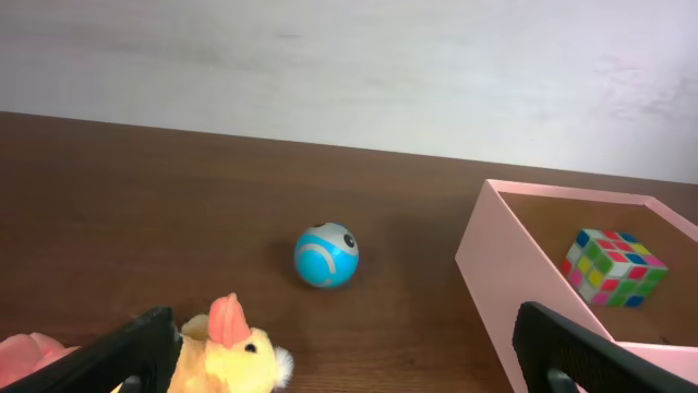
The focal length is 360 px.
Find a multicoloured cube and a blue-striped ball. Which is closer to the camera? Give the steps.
Multicoloured cube: pixel (614, 272), depth ≈ 33.7 cm
Blue-striped ball: pixel (325, 247), depth ≈ 29.8 cm
Depths: 29.8 < 33.7
Answer: blue-striped ball
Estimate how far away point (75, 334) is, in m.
0.255
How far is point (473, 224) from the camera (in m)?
0.358
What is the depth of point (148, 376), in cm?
8.2
